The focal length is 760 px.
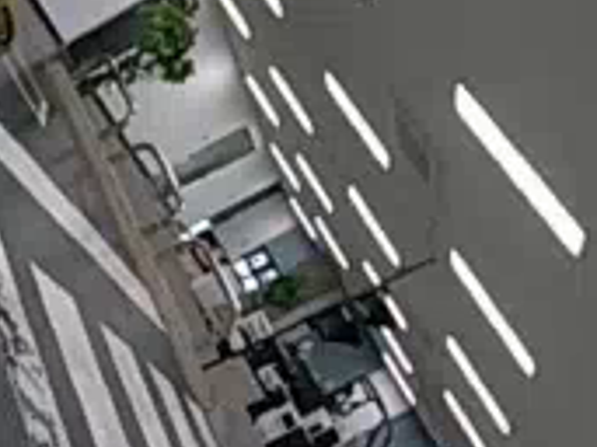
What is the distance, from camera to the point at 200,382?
6.881 meters

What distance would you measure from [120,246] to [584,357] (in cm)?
395.9

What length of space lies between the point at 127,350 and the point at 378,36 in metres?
2.838

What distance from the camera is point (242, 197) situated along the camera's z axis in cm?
883.7

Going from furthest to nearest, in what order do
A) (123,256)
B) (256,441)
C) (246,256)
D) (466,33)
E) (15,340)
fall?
(246,256), (256,441), (123,256), (466,33), (15,340)

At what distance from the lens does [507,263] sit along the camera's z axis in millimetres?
5822

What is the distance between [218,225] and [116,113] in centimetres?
170.0

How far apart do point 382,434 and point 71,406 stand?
7.485 metres

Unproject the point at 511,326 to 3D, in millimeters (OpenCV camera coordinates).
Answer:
(1680, 852, 6504)

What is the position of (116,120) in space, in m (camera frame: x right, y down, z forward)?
(-2.018, -1.143, 8.315)

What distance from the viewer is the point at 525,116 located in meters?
4.402

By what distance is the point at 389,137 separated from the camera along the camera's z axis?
6.744 meters

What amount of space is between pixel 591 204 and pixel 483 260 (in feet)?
6.797

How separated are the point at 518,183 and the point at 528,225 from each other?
436 mm

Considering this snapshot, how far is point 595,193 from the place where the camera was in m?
4.159

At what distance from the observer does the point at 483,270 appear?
6410 mm

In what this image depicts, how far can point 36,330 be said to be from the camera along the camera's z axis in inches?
131.82

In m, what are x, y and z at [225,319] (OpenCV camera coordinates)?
(-0.809, 1.043, 8.183)

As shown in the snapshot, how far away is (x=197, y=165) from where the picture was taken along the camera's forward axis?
8.711 metres

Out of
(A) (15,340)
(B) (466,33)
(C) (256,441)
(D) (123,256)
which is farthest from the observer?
(C) (256,441)

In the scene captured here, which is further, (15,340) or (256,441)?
(256,441)

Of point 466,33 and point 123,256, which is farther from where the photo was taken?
point 123,256
